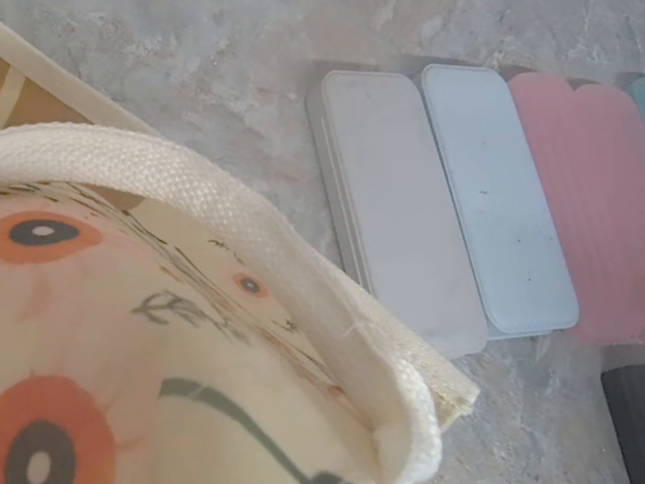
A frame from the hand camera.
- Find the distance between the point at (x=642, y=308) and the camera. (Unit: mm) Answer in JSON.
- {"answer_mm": 607}
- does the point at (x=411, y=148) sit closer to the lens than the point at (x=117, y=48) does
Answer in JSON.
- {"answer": false}
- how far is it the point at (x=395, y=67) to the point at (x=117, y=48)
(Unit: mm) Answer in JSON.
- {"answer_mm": 236}
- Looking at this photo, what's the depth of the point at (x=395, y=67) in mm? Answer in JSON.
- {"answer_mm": 565}
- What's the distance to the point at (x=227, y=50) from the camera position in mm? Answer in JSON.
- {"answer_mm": 486}
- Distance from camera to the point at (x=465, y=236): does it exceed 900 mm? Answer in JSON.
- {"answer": false}
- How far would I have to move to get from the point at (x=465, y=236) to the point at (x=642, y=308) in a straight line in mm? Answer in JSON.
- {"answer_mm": 182}
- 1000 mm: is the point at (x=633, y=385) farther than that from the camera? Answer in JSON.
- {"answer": false}
